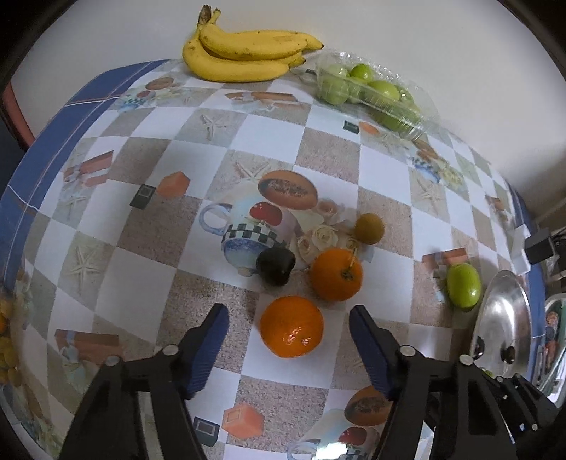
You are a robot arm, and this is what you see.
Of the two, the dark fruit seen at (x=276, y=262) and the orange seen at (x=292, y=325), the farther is the dark fruit.
